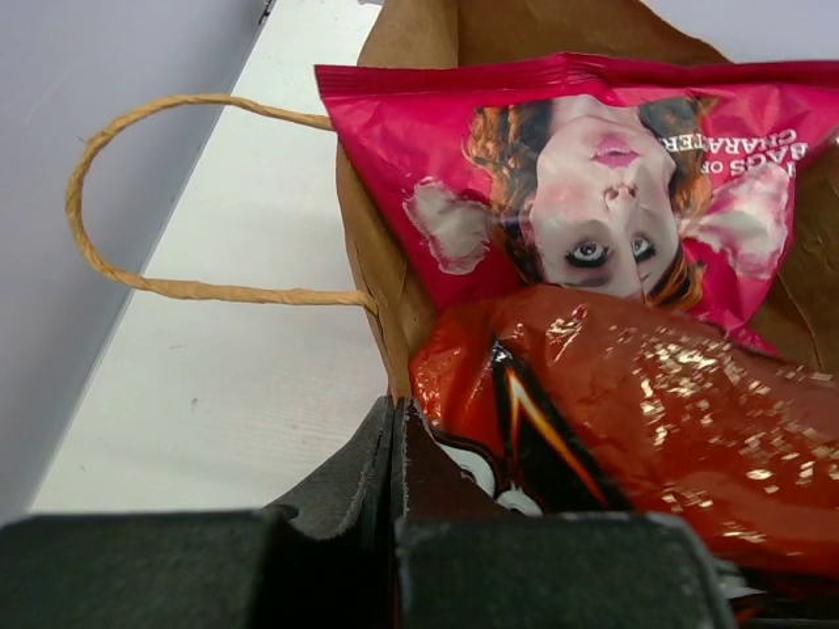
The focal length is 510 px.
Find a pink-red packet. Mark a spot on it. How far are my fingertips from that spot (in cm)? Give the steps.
Where the fingertips would meet: pixel (399, 403), depth ≈ 14.8 cm
Pink-red packet: pixel (633, 180), depth ≈ 15.3 cm
Forward = object depth - fingertip depth = 15.3 - 14.8 = 0.5 cm
Right of the fingertips ≈ 7.0 cm
Down from the fingertips ≈ -6.6 cm
Straight-line distance = √(forward² + right² + down²) = √(0.5² + 7.0² + (-6.6)²) = 9.6 cm
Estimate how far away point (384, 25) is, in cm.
20.7
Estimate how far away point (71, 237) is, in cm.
38.3
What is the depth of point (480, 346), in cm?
15.9
